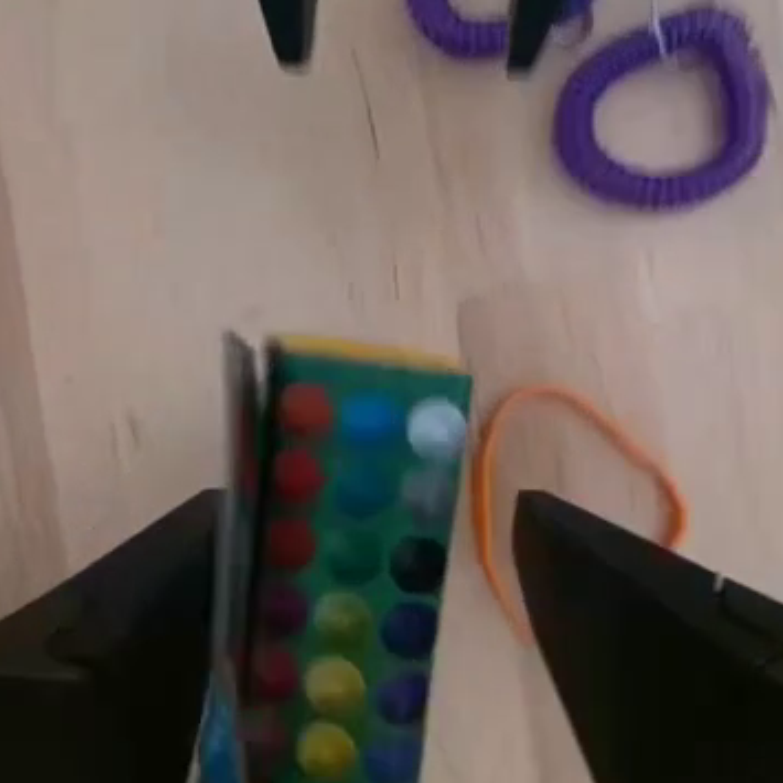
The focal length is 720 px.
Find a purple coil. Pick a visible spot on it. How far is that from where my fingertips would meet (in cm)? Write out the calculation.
Where the fingertips would meet: at (378, 529), depth ≈ 11.0 cm
Purple coil: at (706, 31), depth ≈ 17.4 cm
Ahead = object depth - fingertip depth = 17.4 - 11.0 = 6.4 cm
Right of the fingertips ≈ 8.7 cm
Down from the fingertips ≈ -11.1 cm
Distance = √(ahead² + right² + down²) = √(6.4² + 8.7² + (-11.1)²) = 15.5 cm
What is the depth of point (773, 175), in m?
0.179
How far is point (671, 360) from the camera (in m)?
0.180
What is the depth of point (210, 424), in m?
0.185
